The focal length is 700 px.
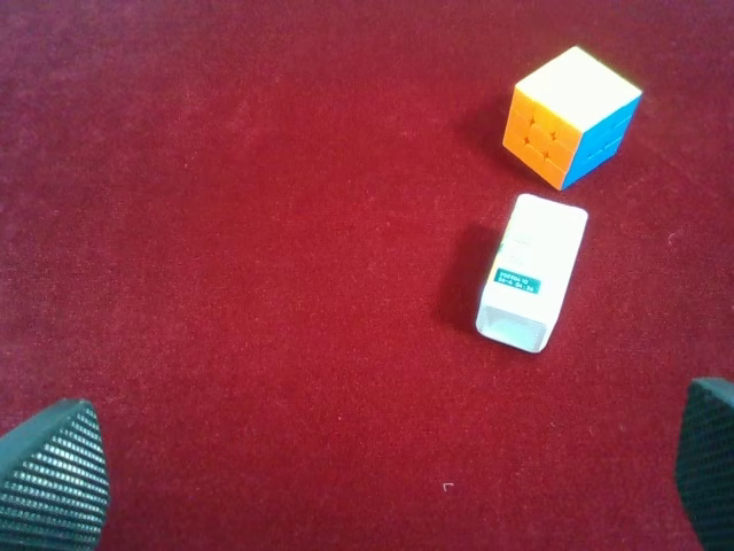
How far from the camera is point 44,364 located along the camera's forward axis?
1.272ft

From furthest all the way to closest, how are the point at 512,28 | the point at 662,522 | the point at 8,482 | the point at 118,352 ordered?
the point at 512,28 > the point at 118,352 > the point at 662,522 > the point at 8,482

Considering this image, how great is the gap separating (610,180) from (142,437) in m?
0.33

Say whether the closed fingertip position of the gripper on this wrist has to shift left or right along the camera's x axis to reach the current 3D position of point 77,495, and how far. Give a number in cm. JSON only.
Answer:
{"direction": "left", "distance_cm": 5.1}

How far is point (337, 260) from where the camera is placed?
43.0 cm

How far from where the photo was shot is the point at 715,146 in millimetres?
490

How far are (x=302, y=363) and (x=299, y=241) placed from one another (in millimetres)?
84

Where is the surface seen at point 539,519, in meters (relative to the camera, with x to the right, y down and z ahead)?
(0.084, 0.120, 0.349)

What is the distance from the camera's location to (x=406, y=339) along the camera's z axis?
0.40 meters

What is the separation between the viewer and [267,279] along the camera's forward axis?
0.42 meters

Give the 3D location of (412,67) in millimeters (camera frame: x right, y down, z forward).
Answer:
(31, -157, 526)

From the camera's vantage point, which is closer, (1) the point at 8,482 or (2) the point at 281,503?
(1) the point at 8,482

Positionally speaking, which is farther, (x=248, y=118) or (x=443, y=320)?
(x=248, y=118)

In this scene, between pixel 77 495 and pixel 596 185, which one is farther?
pixel 596 185

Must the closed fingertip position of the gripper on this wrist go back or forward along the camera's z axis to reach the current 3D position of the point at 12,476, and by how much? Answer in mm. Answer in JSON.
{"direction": "back", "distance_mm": 20}

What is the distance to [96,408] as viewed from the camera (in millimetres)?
375

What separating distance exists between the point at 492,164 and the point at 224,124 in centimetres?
18.8

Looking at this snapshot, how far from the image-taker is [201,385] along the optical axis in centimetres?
38.3

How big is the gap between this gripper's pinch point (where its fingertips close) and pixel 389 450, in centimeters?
25.3

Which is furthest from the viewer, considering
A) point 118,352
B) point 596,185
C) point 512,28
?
point 512,28

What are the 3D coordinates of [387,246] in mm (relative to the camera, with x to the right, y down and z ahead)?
(10, -19, 436)

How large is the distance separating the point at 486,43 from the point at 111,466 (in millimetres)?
399

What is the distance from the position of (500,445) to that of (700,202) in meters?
0.22

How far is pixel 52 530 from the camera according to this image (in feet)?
0.34

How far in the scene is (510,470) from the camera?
1.187 ft

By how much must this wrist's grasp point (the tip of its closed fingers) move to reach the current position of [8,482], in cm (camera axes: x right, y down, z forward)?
(-5.4, 0.1, -2.1)

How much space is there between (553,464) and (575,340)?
0.08 meters
